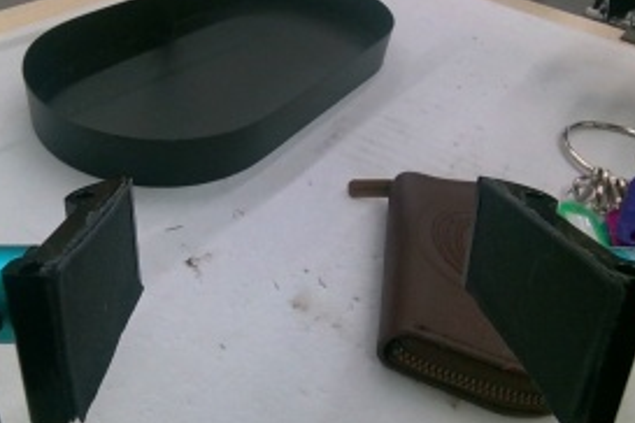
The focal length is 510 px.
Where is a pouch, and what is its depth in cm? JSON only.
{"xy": [433, 275], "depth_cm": 20.0}
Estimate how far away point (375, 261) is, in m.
0.239
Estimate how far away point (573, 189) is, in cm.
29.9
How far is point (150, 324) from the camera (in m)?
0.200
